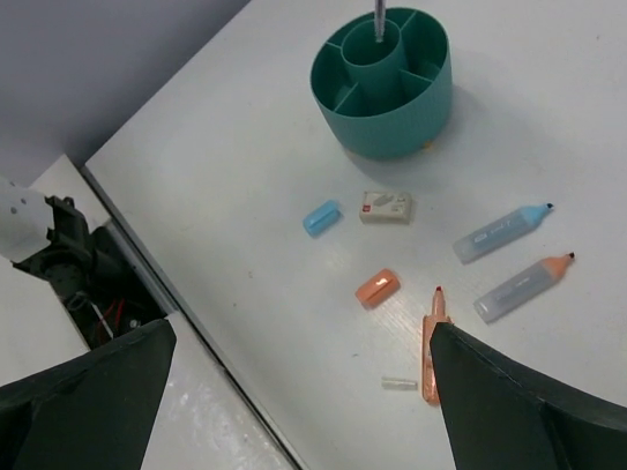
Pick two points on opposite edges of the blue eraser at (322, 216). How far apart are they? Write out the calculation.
Physical size ≈ 4.6 cm
Opposite edges: (306, 229), (339, 205)
Size in the image = √((339 - 306)² + (229 - 205)²) = 41 px
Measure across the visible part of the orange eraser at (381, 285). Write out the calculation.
Physical size ≈ 4.4 cm
Opposite edges: (361, 301), (395, 275)
Size in the image = √((395 - 361)² + (301 - 275)²) = 43 px
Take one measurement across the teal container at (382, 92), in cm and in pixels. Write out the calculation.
Physical size ≈ 15.0 cm
Opposite edges: (312, 90), (450, 77)
Size in the image = √((450 - 312)² + (90 - 77)²) = 139 px
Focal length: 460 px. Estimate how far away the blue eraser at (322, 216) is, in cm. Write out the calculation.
Distance from the camera = focal length · physical size / size in the image = 460 · 4.6 / 41 = 51.6 cm
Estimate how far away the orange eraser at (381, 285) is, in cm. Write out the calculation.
Distance from the camera = focal length · physical size / size in the image = 460 · 4.4 / 43 = 47.1 cm
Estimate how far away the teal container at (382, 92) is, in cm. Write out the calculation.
Distance from the camera = focal length · physical size / size in the image = 460 · 15.0 / 139 = 49.6 cm
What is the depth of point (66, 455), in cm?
8.9
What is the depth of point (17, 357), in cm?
62.8
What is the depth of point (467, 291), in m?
0.449
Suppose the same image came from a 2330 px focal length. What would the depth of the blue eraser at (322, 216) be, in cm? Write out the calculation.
Distance from the camera = focal length · physical size / size in the image = 2330 · 4.6 / 41 = 261.4 cm
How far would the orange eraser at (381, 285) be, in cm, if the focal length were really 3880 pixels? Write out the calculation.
Distance from the camera = focal length · physical size / size in the image = 3880 · 4.4 / 43 = 397.0 cm
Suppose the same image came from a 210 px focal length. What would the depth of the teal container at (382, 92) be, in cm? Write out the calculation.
Distance from the camera = focal length · physical size / size in the image = 210 · 15.0 / 139 = 22.7 cm
